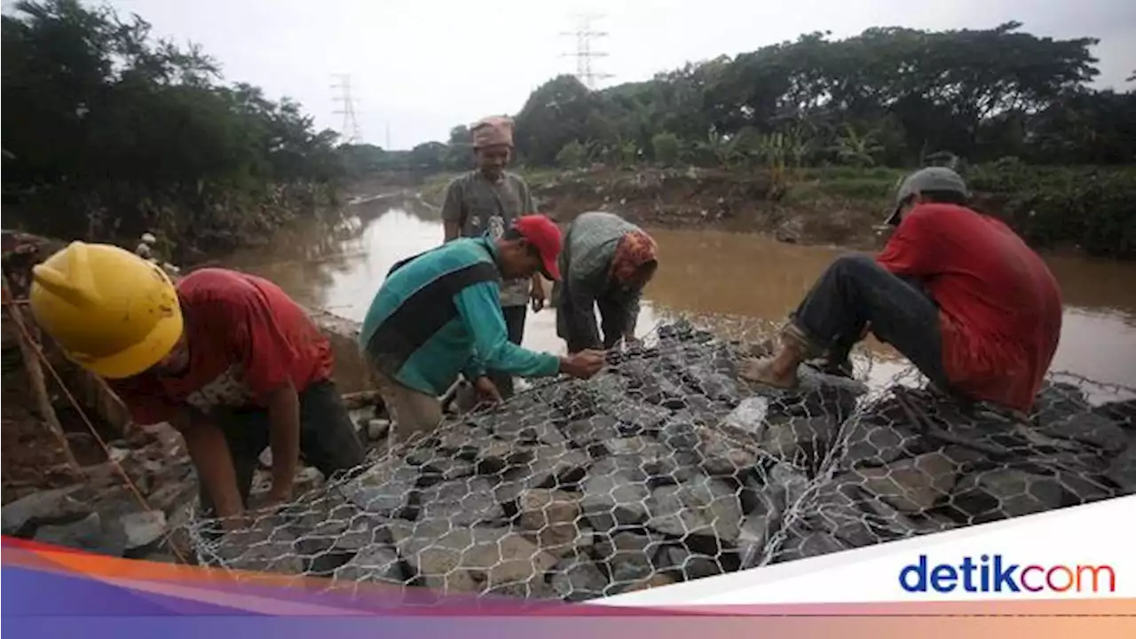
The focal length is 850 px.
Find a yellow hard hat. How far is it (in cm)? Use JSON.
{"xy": [106, 308], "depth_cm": 133.5}
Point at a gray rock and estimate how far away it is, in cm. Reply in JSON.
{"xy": [474, 558], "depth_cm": 157.1}
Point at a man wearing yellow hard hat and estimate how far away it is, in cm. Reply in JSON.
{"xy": [202, 365], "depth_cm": 173.2}
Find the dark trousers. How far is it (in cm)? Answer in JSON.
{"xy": [315, 437], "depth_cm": 211.4}
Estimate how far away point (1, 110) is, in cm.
133.1
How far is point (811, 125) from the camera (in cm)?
168.4
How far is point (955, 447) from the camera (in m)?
1.684
